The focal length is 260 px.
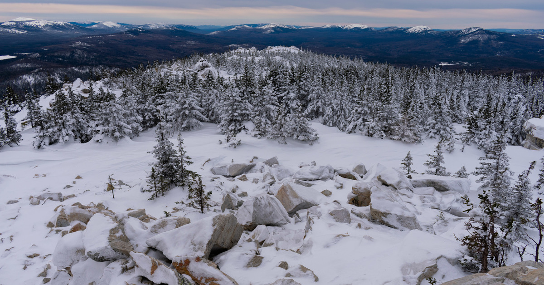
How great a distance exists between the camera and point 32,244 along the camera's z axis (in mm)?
8766

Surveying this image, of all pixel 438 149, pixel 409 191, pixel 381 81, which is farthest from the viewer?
pixel 381 81

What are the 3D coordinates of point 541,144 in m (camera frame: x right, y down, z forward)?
(34.88, 0.32, 33.66)

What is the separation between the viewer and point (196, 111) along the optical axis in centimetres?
3728

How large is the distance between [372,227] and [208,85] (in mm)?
40793

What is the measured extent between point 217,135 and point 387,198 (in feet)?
75.2

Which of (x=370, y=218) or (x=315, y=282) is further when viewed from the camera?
(x=370, y=218)

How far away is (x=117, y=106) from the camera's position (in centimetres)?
3108

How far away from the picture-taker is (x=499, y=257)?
24.3 feet

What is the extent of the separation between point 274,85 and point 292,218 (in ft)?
115

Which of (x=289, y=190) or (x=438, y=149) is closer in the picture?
(x=289, y=190)

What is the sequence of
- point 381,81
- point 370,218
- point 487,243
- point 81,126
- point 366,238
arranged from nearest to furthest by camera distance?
point 487,243
point 366,238
point 370,218
point 81,126
point 381,81

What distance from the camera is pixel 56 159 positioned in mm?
22078

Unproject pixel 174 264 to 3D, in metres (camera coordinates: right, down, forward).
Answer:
(-2.41, 3.01, 6.40)

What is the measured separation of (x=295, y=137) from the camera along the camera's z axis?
2833 cm

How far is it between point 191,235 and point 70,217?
5500mm

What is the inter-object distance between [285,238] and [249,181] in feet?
22.6

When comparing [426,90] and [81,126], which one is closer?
[81,126]

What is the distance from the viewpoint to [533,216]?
11.0 metres

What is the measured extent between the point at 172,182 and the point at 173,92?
29.8 meters

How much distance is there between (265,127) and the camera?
29.2 m

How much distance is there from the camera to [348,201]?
12273 millimetres

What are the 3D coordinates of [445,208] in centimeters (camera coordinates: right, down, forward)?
(809, 307, 1209)
